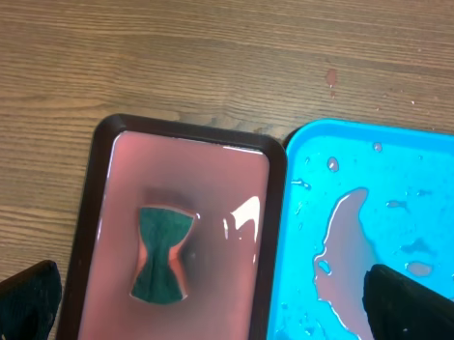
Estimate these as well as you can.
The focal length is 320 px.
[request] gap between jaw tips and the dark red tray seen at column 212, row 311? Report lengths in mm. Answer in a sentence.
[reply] The Euclidean distance from the gripper fingertips to the dark red tray seen at column 212, row 311 is 248 mm.
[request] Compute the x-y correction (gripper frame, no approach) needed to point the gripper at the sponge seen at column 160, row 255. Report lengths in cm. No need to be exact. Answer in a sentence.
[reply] To line the gripper up with the sponge seen at column 160, row 255 in its own frame, it should move 5 cm to the left and 14 cm down.
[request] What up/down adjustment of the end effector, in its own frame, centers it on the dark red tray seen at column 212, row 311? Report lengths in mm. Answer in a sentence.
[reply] The gripper's vertical error to the dark red tray seen at column 212, row 311, expressed in its own frame, is 198 mm down.
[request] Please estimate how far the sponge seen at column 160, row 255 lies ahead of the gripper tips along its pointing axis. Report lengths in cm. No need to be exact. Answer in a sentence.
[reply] Projected onto the approach axis, the distance from the fingertips to the sponge seen at column 160, row 255 comes to 16 cm.
